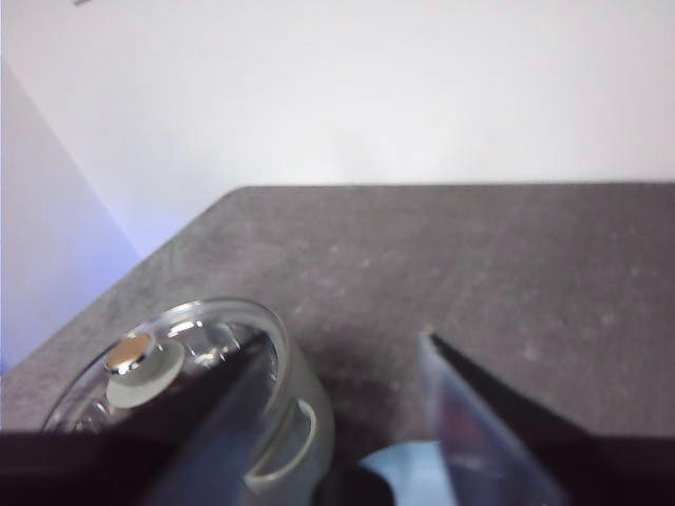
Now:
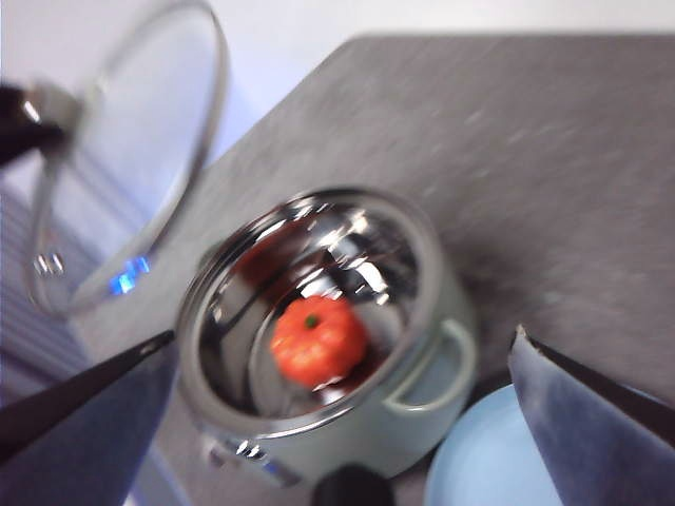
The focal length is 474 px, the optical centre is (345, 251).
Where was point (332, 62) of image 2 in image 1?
[216, 210]
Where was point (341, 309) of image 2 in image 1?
hidden
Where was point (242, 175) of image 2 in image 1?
[122, 310]
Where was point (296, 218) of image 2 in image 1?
[170, 333]
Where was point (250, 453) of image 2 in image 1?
out of view
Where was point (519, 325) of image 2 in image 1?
[371, 413]
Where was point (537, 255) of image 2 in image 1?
[383, 353]
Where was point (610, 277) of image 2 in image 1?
hidden
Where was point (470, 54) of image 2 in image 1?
[330, 202]
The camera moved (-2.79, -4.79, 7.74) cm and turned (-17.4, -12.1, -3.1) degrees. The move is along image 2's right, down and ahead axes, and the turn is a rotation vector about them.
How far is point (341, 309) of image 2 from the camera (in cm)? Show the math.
Match in image 1: hidden, so can't triangulate
Depth by eye ≈ 39.9 cm
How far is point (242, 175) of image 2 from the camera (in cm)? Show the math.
Match in image 1: (122, 310)
Lens distortion: small
With the camera's turn undone = (122, 310) rotated by (17.4, 12.1, 3.1) degrees = (235, 156)
Disparity in y = 156 - 175 = -19 px
Pixels from centre = 156 - 251 = -95 px
Depth = (focal length * move down - pixels from centre * move ahead) / disparity = (474 * (-4.79) - (-95) * 7.74) / (-19) = (-2270.46 - (-735.3)) / (-19) = -1535.16 / (-19) = 80.8 cm
